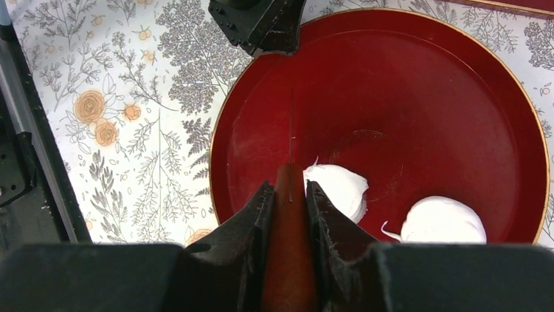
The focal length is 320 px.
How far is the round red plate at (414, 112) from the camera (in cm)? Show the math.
True size ~ 29.2 cm
Opposite edges: (218, 121), (540, 128)
Size in the image = sqrt((540 - 218)**2 + (128 - 121)**2) = 322 px
Depth = focal length * true size / size in the image = 320 * 29.2 / 322 = 29.0 cm
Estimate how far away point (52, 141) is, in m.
0.373
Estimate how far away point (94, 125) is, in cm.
36.6
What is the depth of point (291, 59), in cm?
33.8
